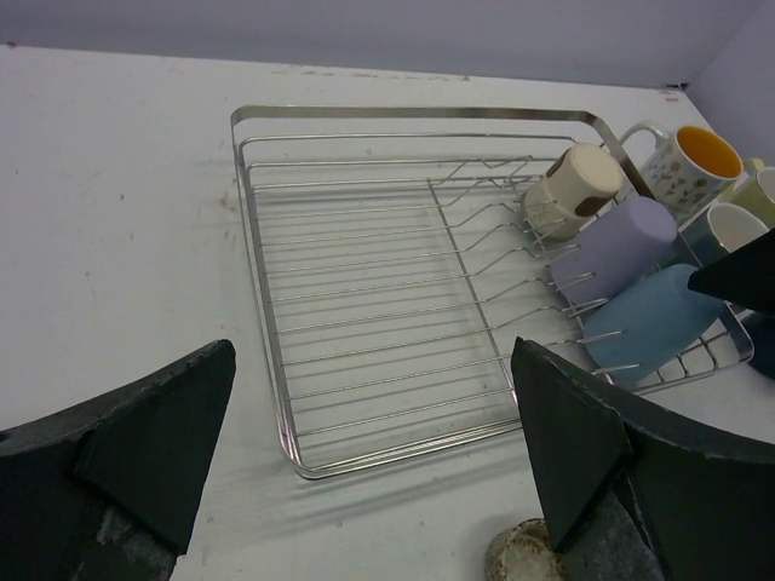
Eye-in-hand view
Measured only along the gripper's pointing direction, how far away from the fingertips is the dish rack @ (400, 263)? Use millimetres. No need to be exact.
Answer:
273
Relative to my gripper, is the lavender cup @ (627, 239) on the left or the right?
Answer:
right
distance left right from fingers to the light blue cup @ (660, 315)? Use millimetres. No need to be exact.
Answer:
right: 230
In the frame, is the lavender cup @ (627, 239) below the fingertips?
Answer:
no
